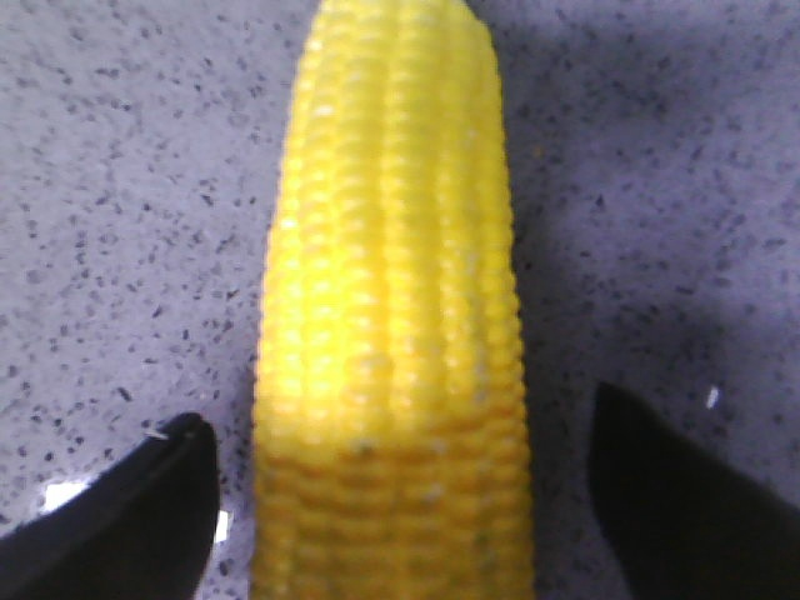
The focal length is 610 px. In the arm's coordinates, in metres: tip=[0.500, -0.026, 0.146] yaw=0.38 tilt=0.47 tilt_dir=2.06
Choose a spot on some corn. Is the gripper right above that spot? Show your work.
Corn: pixel (393, 455)
Going straight down, the gripper lands at: (411, 454)
Error right in the image ~ -0.002 m
Error up in the image ~ 0.004 m
Image right, in the arm's axes = (cos(yaw), sin(yaw)) = (cos(0.38), sin(0.38)) = (0.929, 0.371)
Image up, in the arm's axes = (-sin(yaw), cos(yaw)) = (-0.371, 0.929)
Move = error right * image right + error up * image up = -0.002 * (0.929, 0.371) + 0.004 * (-0.371, 0.929) = (-0.003, 0.003) m
Goal = tip + move = (0.500, -0.026) + (-0.003, 0.003) = (0.497, -0.023) m
Distance to move = sqrt((-0.003)**2 + 0.003**2) = 0.004 m
Lined up (within 0.02 m)? 0.004 < 0.02, so yes
